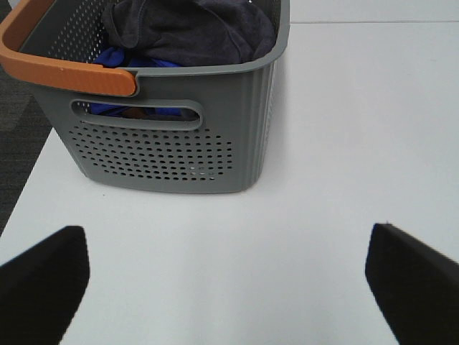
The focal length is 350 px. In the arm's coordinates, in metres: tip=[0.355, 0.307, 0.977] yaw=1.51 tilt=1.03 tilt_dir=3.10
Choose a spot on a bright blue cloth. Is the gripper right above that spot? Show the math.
Bright blue cloth: at (118, 57)
Going straight down, the gripper lands: below the image
Error right in the image ≈ -0.155 m
Error up in the image ≈ 0.369 m
Image right, in the arm's axes = (cos(yaw), sin(yaw)) = (cos(1.51), sin(1.51)) = (0.061, 0.998)
Image up, in the arm's axes = (-sin(yaw), cos(yaw)) = (-0.998, 0.061)
Move = error right × image right + error up × image up = -0.155 × (0.061, 0.998) + 0.369 × (-0.998, 0.061) = (-0.378, -0.132) m
Target = tip + move = (0.355, 0.307) + (-0.378, -0.132) = (-0.023, 0.175) m
Distance to move = √((-0.378)² + (-0.132)²) = 0.400 m
Lined up (within 0.02 m)? 0.400 ≥ 0.02, so no
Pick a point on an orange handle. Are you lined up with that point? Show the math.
Orange handle: at (64, 67)
Going straight down, the gripper lands: below the image
Error right in the image ≈ -0.129 m
Error up in the image ≈ 0.179 m
Image right, in the arm's axes = (cos(yaw), sin(yaw)) = (cos(1.51), sin(1.51)) = (0.061, 0.998)
Image up, in the arm's axes = (-sin(yaw), cos(yaw)) = (-0.998, 0.061)
Move = error right × image right + error up × image up = -0.129 × (0.061, 0.998) + 0.179 × (-0.998, 0.061) = (-0.187, -0.118) m
Target = tip + move = (0.355, 0.307) + (-0.187, -0.118) = (0.168, 0.189) m
Distance to move = √((-0.187)² + (-0.118)²) = 0.221 m
Lined up (within 0.02 m)? 0.221 ≥ 0.02, so no
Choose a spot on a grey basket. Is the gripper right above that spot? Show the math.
Grey basket: at (164, 151)
Going straight down, the gripper lands: below the image
Error right in the image ≈ -0.067 m
Error up in the image ≈ 0.179 m
Image right, in the arm's axes = (cos(yaw), sin(yaw)) = (cos(1.51), sin(1.51)) = (0.061, 0.998)
Image up, in the arm's axes = (-sin(yaw), cos(yaw)) = (-0.998, 0.061)
Move = error right × image right + error up × image up = -0.067 × (0.061, 0.998) + 0.179 × (-0.998, 0.061) = (-0.183, -0.056) m
Target = tip + move = (0.355, 0.307) + (-0.183, -0.056) = (0.172, 0.251) m
Distance to move = √((-0.183)² + (-0.056)²) = 0.191 m
Lined up (within 0.02 m)? 0.191 ≥ 0.02, so no
